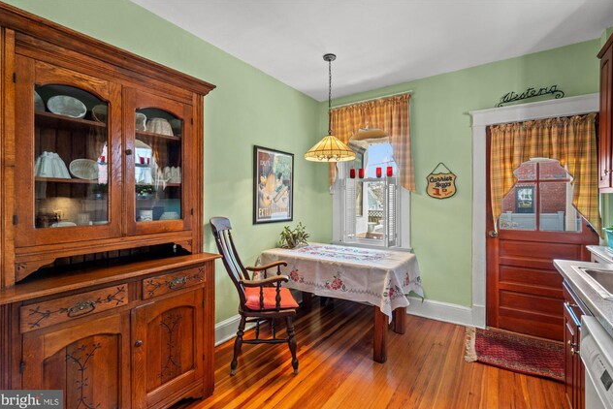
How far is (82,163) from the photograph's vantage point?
168 cm

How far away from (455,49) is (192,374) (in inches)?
141

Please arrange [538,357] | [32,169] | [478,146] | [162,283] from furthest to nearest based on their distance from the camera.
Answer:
[478,146]
[538,357]
[162,283]
[32,169]

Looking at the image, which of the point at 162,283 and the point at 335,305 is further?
the point at 335,305

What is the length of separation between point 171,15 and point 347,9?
4.65ft

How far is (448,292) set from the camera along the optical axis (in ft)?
11.1

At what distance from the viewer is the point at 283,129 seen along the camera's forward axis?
3695 mm

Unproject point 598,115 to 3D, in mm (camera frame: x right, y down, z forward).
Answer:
(2555, -776, 2565)

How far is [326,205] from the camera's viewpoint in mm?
4301

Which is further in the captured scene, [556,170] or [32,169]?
[556,170]

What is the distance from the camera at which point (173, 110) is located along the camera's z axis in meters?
2.02

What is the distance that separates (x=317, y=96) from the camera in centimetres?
414

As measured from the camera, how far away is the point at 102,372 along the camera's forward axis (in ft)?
5.10

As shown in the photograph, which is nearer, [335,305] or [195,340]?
[195,340]

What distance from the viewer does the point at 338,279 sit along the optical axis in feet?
9.33

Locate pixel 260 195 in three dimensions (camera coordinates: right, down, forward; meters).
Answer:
(-0.53, -0.11, 3.35)

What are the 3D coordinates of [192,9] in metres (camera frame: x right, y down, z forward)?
(-0.89, -1.53, 2.30)

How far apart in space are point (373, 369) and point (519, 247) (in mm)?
1991

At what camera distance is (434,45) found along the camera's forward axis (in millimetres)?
2790

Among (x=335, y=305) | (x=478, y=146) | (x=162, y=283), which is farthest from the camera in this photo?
(x=335, y=305)

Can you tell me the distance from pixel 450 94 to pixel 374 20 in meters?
1.45

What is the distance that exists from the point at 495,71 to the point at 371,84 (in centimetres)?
133

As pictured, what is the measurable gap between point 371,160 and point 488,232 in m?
1.62
